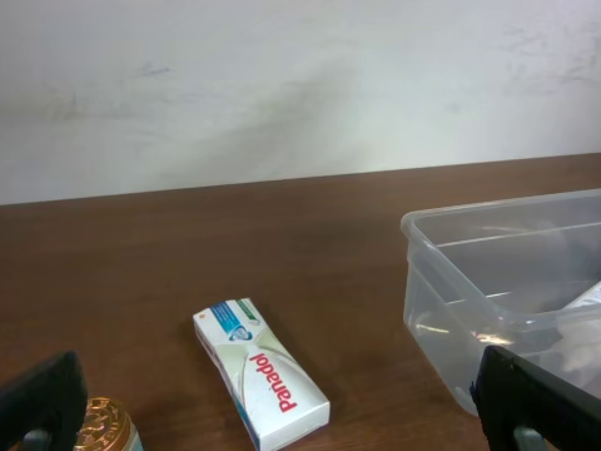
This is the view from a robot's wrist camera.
Is my end effector aligned on the gold-capped jar inside 2 inches? Answer: No
if the hand moves 3.7 inches straight ahead, does it still fall short of the gold-capped jar Answer: No
